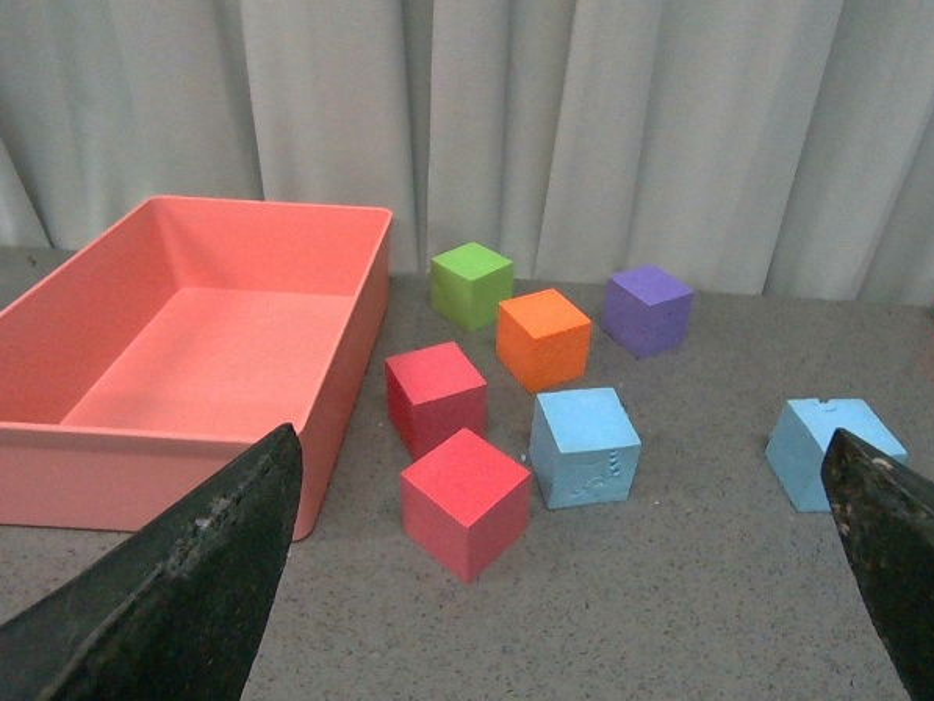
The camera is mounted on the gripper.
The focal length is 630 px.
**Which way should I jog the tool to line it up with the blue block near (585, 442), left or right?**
Right.

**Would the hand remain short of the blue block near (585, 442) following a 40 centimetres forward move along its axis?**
no

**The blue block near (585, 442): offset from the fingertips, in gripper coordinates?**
5.0 centimetres right; 20.3 centimetres down; 25.0 centimetres forward.

